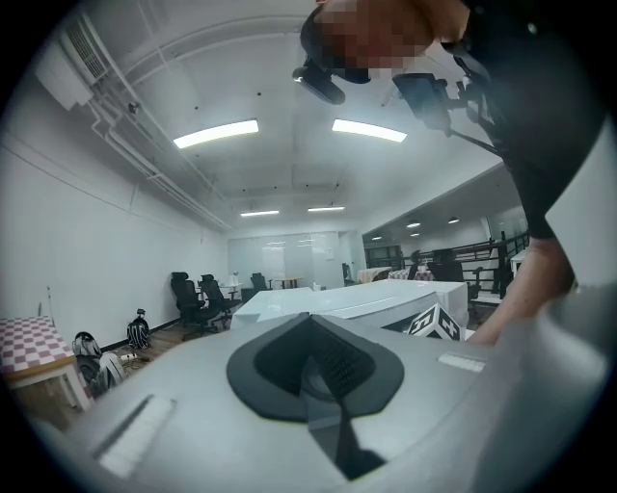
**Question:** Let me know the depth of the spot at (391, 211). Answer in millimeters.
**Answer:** It's 4238 millimeters away.

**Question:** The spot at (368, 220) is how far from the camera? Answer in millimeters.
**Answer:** The camera is 5794 millimeters from the spot at (368, 220).

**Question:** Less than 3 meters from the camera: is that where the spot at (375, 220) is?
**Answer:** no

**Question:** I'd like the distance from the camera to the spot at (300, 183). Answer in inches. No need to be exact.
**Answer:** Its depth is about 188 inches.

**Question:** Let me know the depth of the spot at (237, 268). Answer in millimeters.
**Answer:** Approximately 5491 millimeters.

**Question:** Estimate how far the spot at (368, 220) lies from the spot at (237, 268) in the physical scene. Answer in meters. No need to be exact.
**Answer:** They're about 5.74 meters apart.

